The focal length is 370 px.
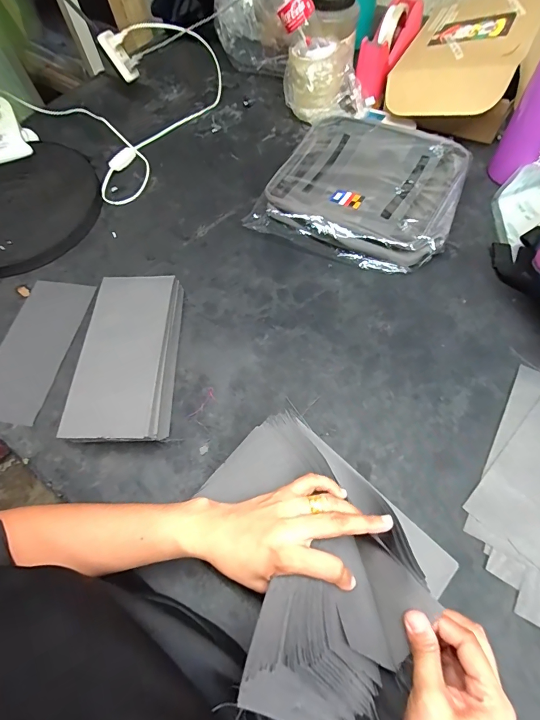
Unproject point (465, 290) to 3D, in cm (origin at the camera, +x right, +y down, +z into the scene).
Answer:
(27.5, -9.7, 52.2)

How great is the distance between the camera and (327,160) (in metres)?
0.617

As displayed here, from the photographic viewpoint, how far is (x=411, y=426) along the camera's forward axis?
0.438m

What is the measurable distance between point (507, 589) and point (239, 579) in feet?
0.856

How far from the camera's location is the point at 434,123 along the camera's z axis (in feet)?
2.100

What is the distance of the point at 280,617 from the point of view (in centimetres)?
27.6

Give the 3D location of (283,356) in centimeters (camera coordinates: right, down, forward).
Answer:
(1.8, -0.4, 49.7)

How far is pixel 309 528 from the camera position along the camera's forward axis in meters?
0.303

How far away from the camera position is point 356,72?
67.2cm

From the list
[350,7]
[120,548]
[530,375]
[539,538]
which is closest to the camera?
[120,548]

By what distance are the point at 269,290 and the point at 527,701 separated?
0.509 metres

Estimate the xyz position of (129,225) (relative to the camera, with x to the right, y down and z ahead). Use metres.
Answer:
(-0.236, -0.224, 0.628)

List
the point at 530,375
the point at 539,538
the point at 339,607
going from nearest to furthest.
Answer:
the point at 339,607 → the point at 539,538 → the point at 530,375

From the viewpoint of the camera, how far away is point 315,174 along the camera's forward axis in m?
0.613

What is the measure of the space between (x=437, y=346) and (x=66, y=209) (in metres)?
0.621

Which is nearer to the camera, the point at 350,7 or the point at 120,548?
the point at 120,548

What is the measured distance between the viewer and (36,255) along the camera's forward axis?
59.5 centimetres

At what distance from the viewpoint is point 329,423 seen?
17.57 inches

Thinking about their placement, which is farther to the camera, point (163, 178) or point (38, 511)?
point (163, 178)

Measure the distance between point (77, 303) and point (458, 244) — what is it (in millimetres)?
573

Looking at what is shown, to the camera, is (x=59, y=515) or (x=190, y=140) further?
(x=190, y=140)

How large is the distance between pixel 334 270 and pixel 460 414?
26.3cm

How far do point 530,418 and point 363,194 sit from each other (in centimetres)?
37.6
